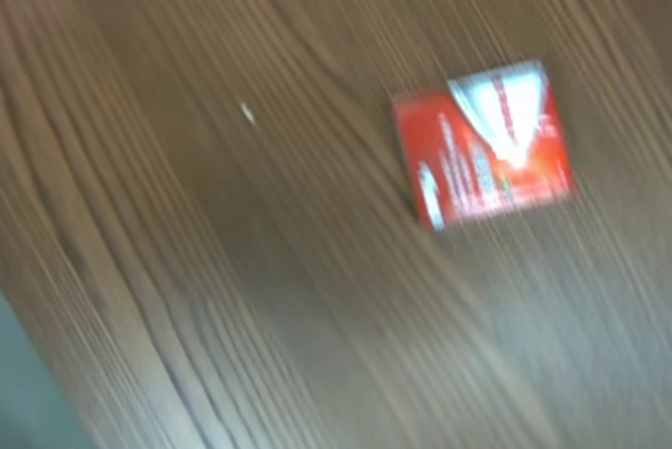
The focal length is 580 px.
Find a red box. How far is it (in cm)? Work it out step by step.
Pixel: (481, 128)
Edge pixels: (407, 163), (560, 126)
Size in pixels = sqrt((560 - 407)^2 + (163 - 126)^2) = 157 px
Physical size: about 8.7 cm
Depth = focal length * physical size / size in pixels = 580 * 8.7 / 157 = 32.1 cm
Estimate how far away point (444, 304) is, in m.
0.356
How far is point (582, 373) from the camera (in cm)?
35.3
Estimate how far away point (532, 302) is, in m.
0.352
